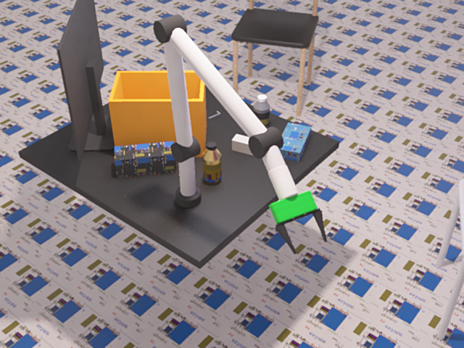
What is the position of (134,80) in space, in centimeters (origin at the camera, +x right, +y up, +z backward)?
(-33.7, 32.2, -206.0)

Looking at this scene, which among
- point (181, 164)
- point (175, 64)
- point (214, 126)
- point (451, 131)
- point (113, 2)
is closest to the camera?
point (175, 64)

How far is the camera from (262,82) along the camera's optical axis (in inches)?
149.54

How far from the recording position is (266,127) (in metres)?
2.15

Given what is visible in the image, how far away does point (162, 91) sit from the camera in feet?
6.85

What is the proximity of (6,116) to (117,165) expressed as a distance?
1868 millimetres

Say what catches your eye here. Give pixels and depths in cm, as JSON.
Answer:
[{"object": "box", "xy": [241, 144], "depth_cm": 202.8}]

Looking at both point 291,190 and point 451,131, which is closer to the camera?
point 291,190

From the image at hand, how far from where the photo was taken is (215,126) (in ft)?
7.14

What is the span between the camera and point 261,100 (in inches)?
82.48

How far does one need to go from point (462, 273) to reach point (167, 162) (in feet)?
3.51

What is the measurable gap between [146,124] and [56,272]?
93.7 centimetres

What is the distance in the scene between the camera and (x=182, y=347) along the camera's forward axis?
7.309 ft

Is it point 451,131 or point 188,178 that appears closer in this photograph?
point 188,178

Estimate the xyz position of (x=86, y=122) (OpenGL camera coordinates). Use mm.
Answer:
(-472, 166, -1939)

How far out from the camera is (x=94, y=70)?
1965 millimetres

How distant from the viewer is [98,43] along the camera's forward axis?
2214 mm

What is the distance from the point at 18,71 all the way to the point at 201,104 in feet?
8.00
